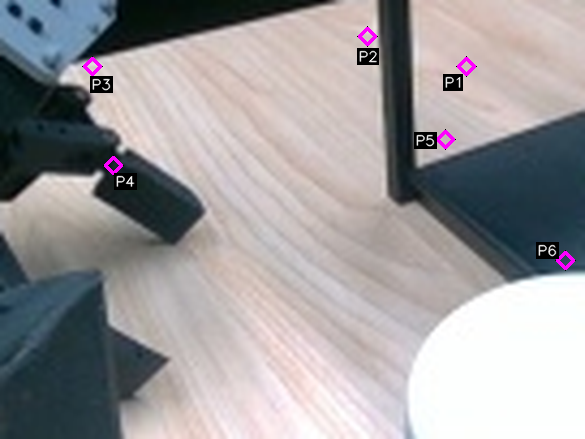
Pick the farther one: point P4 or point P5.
point P5
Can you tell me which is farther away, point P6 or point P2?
point P2
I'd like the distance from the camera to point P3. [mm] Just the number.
521
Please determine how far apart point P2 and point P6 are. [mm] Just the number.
241
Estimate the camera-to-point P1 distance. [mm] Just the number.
494
